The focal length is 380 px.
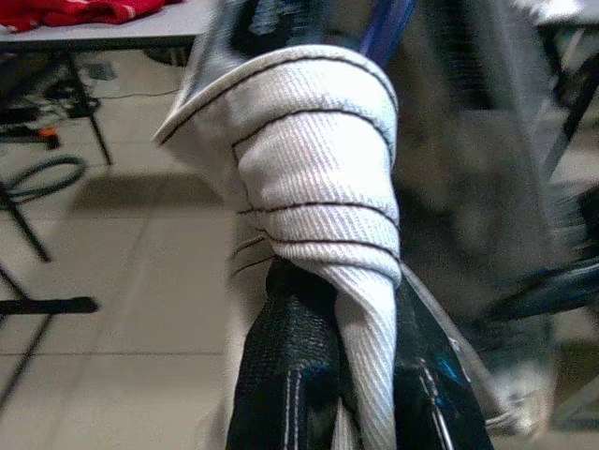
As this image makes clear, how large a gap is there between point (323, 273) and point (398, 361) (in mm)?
18

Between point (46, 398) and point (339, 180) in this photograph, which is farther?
point (46, 398)

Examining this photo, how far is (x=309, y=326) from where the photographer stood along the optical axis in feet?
0.200

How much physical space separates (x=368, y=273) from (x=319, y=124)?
1.02 inches

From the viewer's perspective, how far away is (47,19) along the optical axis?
2.638 ft

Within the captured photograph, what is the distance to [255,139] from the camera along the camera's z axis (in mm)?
71

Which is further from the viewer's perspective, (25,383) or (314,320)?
(25,383)

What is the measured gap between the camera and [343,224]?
0.060 m

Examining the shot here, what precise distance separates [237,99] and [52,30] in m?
0.968

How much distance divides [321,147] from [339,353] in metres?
0.034

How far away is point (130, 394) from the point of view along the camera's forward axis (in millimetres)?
903

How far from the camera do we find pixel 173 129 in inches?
3.42

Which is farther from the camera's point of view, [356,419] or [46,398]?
[46,398]

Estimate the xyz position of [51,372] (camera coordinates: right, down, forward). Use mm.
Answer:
(-622, 364, 934)

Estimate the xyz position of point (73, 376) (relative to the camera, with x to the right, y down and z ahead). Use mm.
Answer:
(-563, 371, 928)

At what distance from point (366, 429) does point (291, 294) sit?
0.080 feet

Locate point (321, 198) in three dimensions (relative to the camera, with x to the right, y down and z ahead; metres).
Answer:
(0.003, -0.004, 0.061)

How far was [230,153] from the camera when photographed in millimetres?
79

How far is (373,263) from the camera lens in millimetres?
61

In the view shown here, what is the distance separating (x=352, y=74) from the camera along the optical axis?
0.066m
